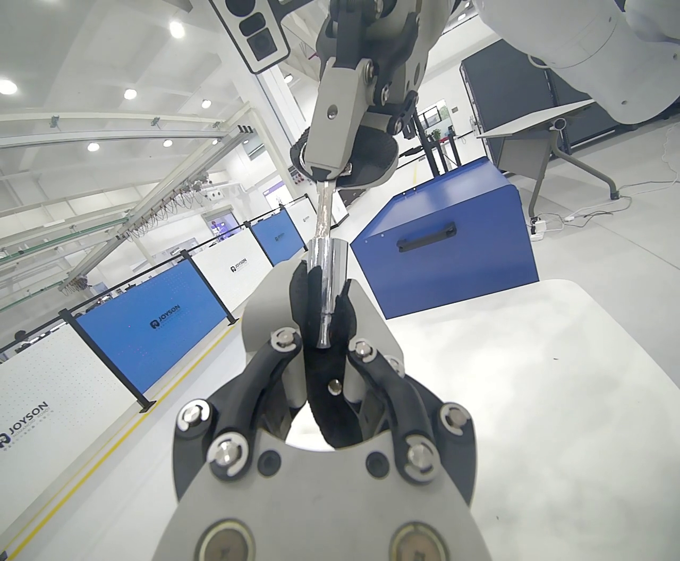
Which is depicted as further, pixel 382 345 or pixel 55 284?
pixel 55 284

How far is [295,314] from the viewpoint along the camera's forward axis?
4.30 inches

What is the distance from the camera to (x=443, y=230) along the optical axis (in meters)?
0.590

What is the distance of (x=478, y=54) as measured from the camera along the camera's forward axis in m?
2.926

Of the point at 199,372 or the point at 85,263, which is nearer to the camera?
the point at 199,372

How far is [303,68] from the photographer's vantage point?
211.37 inches

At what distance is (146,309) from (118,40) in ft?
11.861

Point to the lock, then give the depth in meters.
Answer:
[327,259], 0.125 meters

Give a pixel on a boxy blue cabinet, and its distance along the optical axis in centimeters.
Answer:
(442, 259), 63.2 centimeters

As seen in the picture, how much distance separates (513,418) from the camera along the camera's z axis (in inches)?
12.86

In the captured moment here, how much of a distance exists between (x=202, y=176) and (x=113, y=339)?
14.261 feet

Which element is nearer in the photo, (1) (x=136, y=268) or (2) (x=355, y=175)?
(2) (x=355, y=175)

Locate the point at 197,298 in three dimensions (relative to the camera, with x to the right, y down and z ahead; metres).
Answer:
(-1.747, 0.171, 3.448)

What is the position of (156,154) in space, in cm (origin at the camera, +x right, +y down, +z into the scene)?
(-355.5, -275.9, 517.0)

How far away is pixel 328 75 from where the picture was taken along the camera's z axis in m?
0.117

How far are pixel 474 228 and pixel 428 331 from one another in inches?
10.15

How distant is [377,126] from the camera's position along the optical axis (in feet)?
0.447

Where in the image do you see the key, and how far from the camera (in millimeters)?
(324, 211), 130 millimeters

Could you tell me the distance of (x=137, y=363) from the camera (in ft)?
9.551

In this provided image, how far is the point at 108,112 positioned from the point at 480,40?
21.475ft
